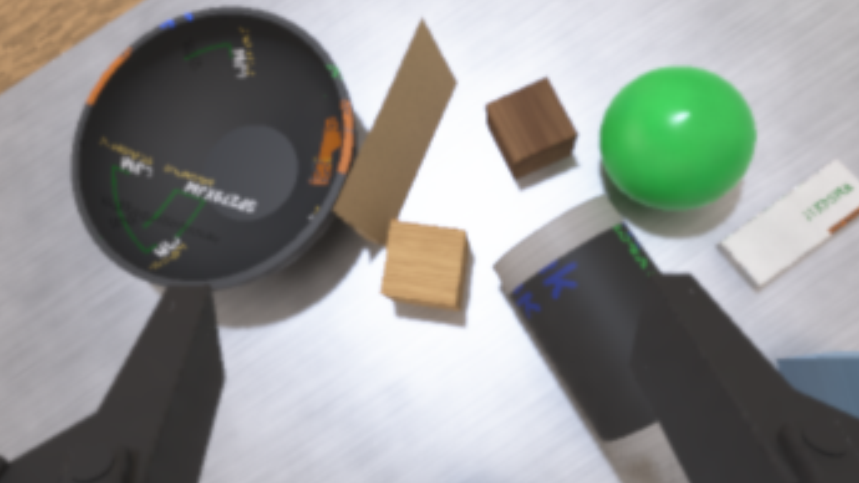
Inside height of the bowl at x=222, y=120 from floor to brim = 55 mm
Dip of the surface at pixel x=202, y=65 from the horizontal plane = 54°
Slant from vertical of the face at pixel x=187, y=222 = 55°
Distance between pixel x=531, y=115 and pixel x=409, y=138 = 61 mm
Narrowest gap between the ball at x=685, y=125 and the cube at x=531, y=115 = 9 mm
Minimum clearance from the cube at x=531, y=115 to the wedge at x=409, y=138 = 24 mm
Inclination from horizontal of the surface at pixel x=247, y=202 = 0°
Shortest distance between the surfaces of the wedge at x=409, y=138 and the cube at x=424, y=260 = 5 mm
